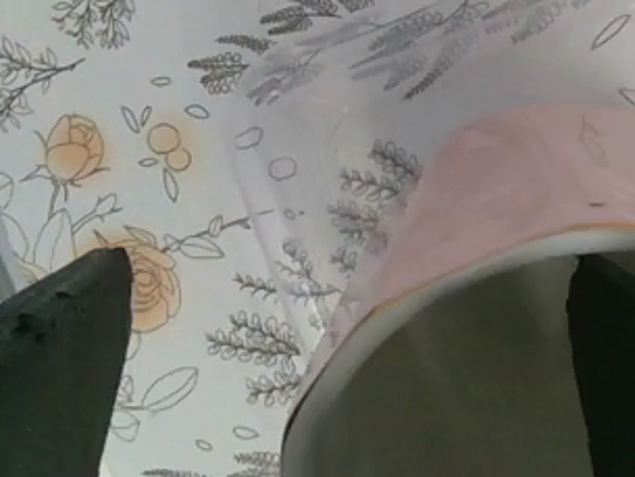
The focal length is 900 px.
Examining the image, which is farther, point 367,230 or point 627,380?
point 367,230

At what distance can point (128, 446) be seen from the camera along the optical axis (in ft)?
0.85

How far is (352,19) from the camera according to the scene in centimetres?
21.1

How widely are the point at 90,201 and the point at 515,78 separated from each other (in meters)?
0.12

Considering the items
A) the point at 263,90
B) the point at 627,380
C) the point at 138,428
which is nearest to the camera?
the point at 627,380

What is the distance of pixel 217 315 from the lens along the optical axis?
0.793 feet

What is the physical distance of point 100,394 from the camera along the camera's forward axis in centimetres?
13.8

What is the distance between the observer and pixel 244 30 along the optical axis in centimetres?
21.8

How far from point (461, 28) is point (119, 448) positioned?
0.15 meters

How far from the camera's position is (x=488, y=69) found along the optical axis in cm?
20.6

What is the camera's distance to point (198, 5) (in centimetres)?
21.9

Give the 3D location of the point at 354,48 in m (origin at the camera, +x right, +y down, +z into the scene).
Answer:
(0.009, -0.046, 0.212)

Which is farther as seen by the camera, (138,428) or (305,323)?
(138,428)

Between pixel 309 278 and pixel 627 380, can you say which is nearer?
pixel 627 380

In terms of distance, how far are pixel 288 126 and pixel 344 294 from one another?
0.149 ft

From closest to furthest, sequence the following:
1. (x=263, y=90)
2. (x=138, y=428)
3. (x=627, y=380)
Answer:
1. (x=627, y=380)
2. (x=263, y=90)
3. (x=138, y=428)

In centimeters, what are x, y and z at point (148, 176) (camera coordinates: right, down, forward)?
(-4.4, -1.7, 23.5)

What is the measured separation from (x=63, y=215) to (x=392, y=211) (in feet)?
0.29

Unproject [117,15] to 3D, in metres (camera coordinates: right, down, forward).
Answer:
(-0.050, -0.057, 0.225)

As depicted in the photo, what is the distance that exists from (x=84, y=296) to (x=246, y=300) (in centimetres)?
11.3

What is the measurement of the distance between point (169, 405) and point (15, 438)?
0.15 metres

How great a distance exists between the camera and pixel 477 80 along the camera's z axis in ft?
0.68

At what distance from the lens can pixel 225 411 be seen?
0.817 feet
